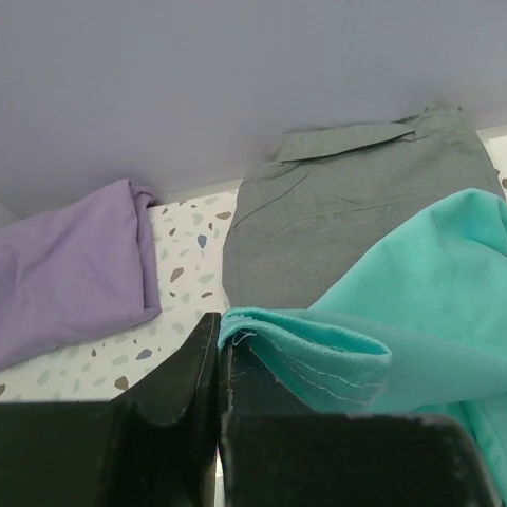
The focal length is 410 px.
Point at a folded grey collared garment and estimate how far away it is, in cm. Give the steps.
Location: (356, 210)
Edges: (223, 261), (470, 121)
Span in pixels = √((470 − 223)² + (261 − 121)²) = 284 px
Real span ≈ 31.2 cm
Distance = focal length × real span / span in pixels = 410 × 31.2 / 284 = 45.0 cm
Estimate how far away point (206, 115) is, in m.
0.497
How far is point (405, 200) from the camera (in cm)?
43.7
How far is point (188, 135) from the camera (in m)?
0.523
